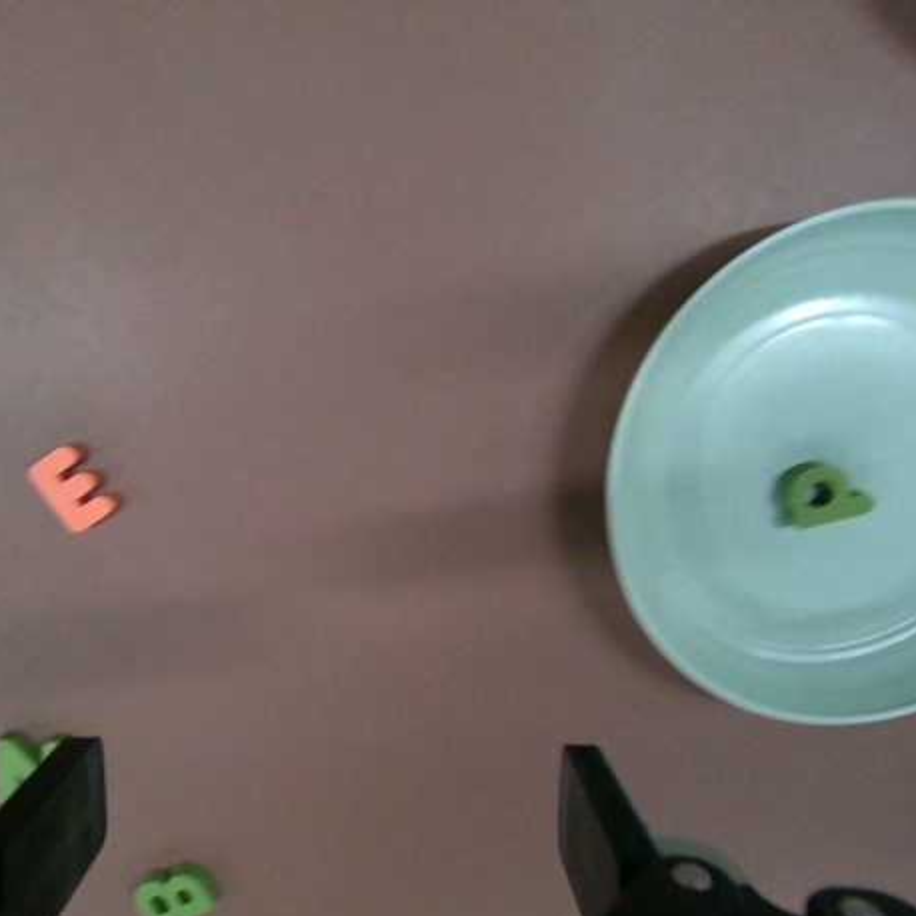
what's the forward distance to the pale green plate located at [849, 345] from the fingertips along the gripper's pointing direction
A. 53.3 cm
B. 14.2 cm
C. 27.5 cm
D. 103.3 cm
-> B
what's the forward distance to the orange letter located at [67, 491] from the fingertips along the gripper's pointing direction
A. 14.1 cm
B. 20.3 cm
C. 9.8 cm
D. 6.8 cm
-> A
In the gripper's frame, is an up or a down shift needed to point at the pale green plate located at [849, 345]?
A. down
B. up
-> B
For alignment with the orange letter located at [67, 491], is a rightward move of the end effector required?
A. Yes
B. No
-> B
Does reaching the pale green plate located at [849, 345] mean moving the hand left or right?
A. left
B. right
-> B
